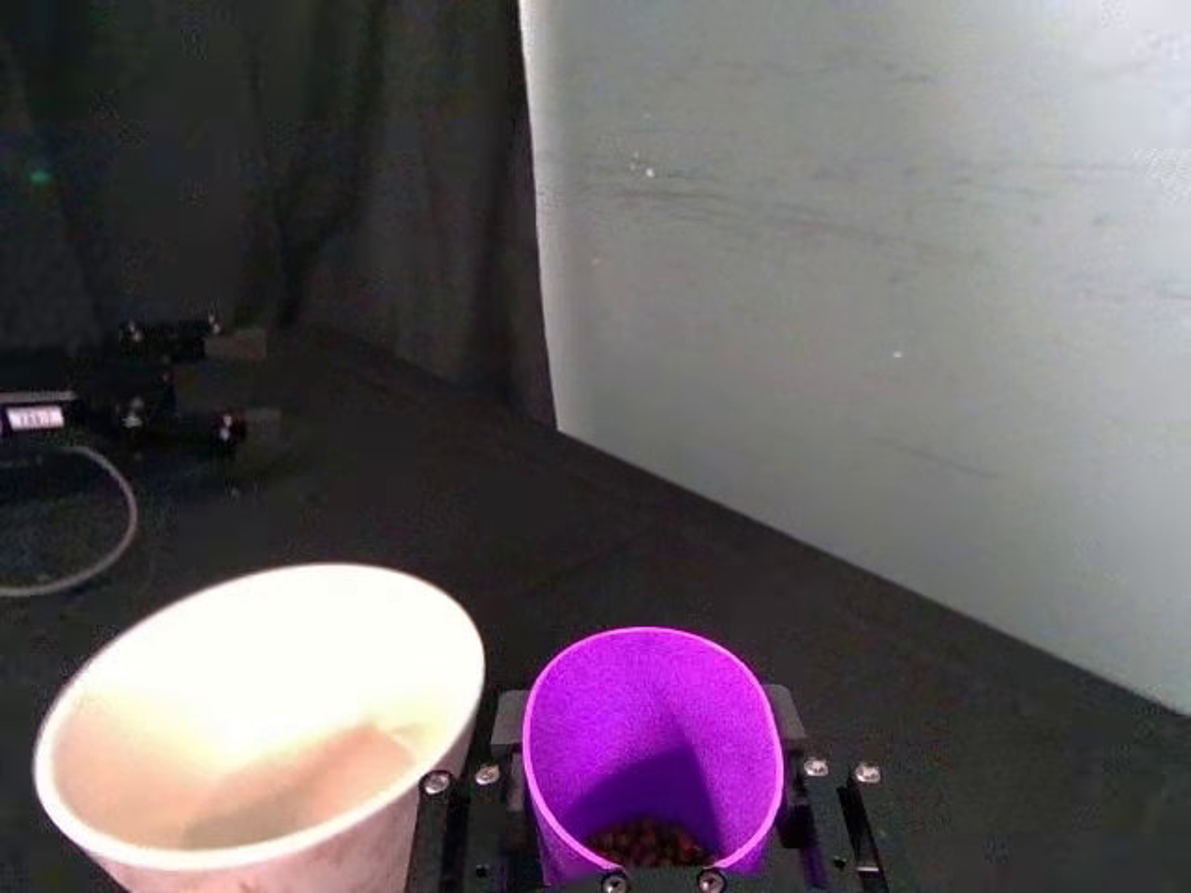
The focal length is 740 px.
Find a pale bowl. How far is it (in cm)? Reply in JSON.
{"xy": [263, 735], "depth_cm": 29.2}
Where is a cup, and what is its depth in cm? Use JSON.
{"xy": [633, 715], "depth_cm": 16.6}
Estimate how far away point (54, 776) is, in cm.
20.7
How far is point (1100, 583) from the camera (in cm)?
61.4
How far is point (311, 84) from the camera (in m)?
0.785
